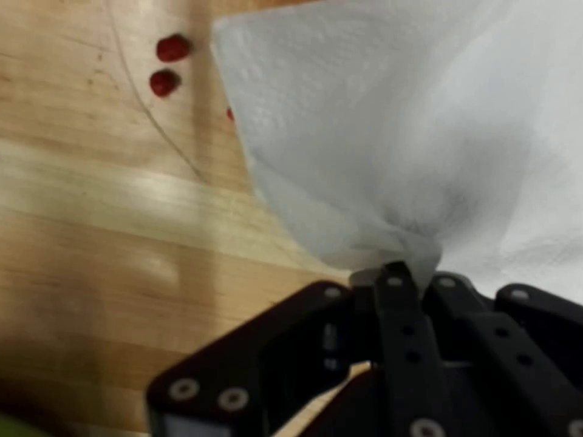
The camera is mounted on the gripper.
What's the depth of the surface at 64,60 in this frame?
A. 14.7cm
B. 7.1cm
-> A. 14.7cm
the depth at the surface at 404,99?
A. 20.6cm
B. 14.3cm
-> B. 14.3cm
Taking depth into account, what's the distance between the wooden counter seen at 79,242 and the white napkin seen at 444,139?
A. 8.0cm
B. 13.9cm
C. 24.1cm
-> B. 13.9cm
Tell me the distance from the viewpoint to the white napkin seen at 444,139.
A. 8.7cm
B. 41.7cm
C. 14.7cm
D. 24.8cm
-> C. 14.7cm
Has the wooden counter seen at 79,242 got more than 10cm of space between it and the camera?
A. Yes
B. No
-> A. Yes
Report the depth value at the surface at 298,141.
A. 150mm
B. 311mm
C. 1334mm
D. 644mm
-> A. 150mm
